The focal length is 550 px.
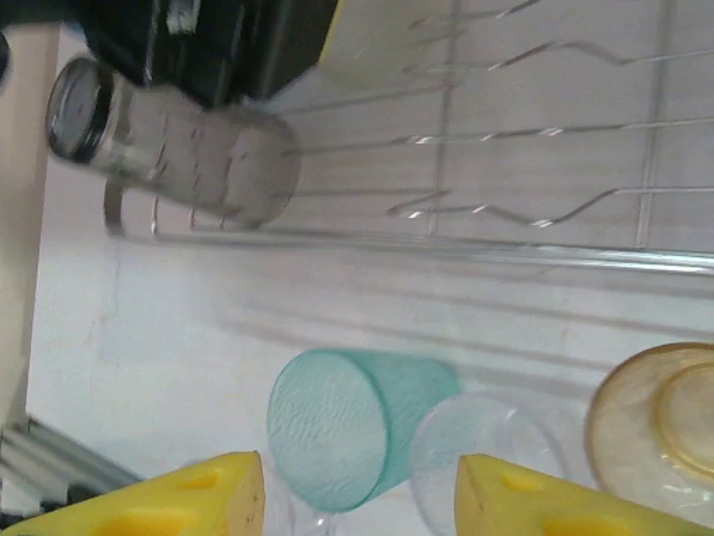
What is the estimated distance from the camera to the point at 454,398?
9.47 inches

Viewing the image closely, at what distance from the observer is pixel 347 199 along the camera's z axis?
0.387 metres

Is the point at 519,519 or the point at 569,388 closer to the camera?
the point at 519,519

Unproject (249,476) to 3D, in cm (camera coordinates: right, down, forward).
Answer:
(-1.6, 3.1, 8.2)

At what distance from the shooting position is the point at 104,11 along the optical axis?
0.195 metres

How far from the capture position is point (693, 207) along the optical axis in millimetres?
257

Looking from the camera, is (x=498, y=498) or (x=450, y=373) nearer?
(x=498, y=498)

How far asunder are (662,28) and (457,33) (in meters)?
0.115

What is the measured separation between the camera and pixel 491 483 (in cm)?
7.7

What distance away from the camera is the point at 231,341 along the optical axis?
0.454m

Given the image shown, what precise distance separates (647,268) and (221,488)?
251 millimetres

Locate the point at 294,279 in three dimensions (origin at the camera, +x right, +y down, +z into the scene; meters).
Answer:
(-0.047, 0.009, 0.414)

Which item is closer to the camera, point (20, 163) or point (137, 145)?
point (137, 145)

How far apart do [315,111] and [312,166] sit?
0.134ft

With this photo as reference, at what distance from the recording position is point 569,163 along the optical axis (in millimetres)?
294

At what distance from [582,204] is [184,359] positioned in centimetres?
35.9

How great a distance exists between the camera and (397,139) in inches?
14.12
